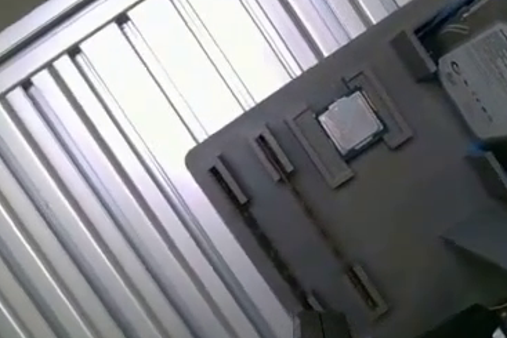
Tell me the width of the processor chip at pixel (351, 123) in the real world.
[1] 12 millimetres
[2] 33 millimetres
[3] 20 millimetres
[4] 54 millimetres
2

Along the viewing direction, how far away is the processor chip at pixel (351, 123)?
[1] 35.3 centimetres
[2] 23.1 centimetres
1

